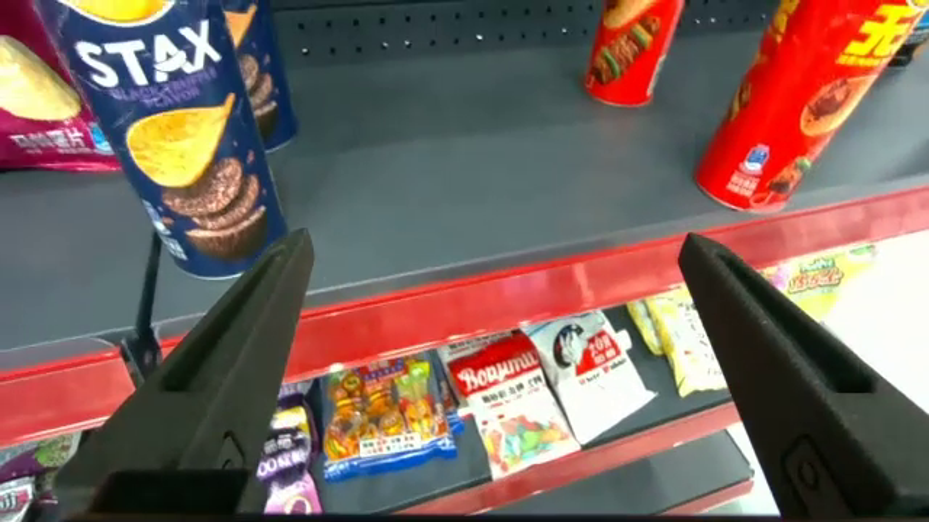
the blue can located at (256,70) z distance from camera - 0.304 metres
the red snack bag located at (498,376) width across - 0.108 metres
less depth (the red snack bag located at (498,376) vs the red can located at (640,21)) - the red can
